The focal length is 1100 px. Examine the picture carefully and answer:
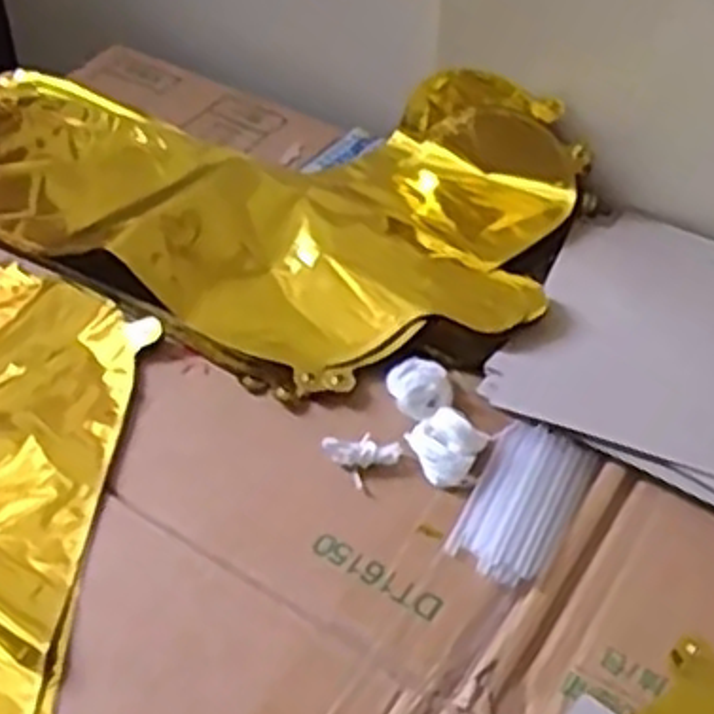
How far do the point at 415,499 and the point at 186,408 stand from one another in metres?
0.13

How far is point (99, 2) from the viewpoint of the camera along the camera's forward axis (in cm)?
115.6

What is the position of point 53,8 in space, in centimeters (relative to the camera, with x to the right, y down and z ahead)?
(-30.9, -35.6, 110.1)

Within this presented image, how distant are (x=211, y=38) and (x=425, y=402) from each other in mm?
851

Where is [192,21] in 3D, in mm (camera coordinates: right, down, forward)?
(-190, -388, 1259)

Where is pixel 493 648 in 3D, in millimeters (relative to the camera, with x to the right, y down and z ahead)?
(58, 124, 479)

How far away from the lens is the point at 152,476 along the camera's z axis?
53.7 centimetres

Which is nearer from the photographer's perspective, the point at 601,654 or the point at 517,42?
the point at 601,654

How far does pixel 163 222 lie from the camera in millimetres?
639

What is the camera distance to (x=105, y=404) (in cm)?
55.7

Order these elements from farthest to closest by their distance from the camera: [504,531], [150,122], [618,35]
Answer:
[150,122]
[618,35]
[504,531]

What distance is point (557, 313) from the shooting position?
1.972 feet

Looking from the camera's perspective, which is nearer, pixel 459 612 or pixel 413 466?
pixel 459 612

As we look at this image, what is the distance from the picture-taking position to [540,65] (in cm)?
66.9

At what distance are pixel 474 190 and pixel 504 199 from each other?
26 mm

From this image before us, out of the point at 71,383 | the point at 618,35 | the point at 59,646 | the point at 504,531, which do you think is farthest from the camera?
the point at 618,35

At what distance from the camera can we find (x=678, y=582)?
19.73 inches

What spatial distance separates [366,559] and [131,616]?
4.26 inches

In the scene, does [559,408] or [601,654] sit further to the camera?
[559,408]

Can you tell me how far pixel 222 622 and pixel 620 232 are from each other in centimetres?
34.4

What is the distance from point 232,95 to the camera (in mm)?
767

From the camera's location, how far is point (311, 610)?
1.614ft

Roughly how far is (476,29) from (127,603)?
390 mm
